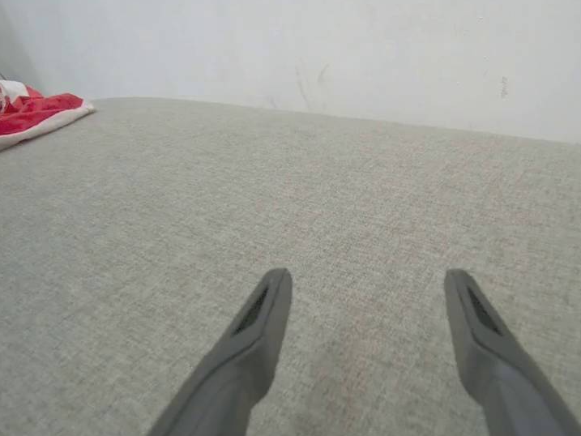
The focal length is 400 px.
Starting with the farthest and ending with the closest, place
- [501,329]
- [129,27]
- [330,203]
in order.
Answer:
[129,27] > [330,203] > [501,329]

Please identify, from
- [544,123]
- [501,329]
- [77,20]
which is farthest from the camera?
[77,20]

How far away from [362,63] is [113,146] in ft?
0.984

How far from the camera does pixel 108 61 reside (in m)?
0.802

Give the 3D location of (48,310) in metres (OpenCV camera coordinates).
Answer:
(-0.083, 0.033, 0.153)

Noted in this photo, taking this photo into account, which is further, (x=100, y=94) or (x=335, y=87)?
(x=100, y=94)

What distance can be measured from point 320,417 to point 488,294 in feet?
0.213

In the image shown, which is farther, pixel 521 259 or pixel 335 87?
pixel 335 87

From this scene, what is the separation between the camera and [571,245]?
13.0 cm

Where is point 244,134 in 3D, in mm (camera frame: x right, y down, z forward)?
(-29, -56, 288)

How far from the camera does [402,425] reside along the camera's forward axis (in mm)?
87

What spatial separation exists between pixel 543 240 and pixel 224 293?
119mm

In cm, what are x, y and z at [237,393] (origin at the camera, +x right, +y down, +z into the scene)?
(-1.0, 3.2, 7.4)

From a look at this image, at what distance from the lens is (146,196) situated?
217 mm

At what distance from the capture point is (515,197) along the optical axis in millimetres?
167

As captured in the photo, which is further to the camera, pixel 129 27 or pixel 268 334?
pixel 129 27

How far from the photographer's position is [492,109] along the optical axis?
40.6 cm

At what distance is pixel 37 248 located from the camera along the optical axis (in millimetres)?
190

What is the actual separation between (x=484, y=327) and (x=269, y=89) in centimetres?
55.8

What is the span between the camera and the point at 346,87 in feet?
1.682

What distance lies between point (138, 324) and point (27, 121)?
308mm

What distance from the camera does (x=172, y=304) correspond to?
0.142 metres

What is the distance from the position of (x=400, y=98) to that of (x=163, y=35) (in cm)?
39.9
